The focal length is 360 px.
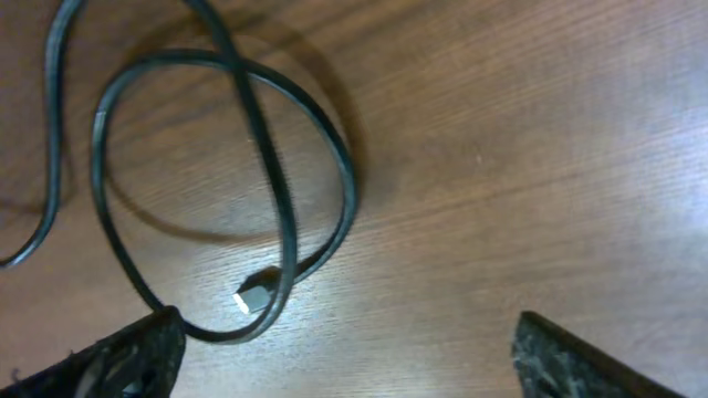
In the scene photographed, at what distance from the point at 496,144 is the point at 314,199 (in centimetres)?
7.7

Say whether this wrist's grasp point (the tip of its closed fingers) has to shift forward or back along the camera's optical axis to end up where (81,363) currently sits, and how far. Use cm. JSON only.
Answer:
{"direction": "back", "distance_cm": 3.2}

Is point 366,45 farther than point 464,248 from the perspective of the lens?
No

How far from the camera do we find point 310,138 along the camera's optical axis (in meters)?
0.146

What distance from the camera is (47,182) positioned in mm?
199

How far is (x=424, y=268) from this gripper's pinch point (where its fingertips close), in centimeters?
7.2

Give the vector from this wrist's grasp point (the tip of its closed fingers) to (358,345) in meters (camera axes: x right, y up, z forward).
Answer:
(0.005, -0.044, 0.096)

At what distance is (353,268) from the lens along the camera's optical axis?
0.169 m

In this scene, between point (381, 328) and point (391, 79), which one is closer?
point (391, 79)

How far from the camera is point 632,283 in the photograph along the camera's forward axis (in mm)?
136

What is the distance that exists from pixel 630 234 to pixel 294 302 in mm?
150

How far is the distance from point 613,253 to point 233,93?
160 millimetres

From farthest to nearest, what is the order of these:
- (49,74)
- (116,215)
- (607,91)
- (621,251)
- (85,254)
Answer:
1. (85,254)
2. (116,215)
3. (49,74)
4. (621,251)
5. (607,91)

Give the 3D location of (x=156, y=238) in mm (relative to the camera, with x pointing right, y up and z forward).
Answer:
(-108, -22, 198)

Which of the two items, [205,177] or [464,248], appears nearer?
[464,248]

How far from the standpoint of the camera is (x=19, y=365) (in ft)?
1.053

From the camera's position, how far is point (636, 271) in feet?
0.438

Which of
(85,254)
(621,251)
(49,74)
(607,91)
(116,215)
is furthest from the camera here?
(85,254)

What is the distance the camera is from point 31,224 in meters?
0.225

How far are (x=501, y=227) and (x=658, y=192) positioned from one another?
0.051 m

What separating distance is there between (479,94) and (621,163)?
0.172ft

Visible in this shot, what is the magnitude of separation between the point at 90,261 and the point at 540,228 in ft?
0.833

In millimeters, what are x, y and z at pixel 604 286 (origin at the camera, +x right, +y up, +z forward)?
(100, -35, 139)

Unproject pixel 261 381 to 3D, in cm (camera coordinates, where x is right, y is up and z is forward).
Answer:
(-5.7, -11.8, 23.0)

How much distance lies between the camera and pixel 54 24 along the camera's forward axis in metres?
0.153

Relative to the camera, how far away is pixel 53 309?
0.262 m

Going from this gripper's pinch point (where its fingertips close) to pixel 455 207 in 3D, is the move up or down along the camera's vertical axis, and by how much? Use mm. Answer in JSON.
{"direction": "up", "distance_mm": 31}
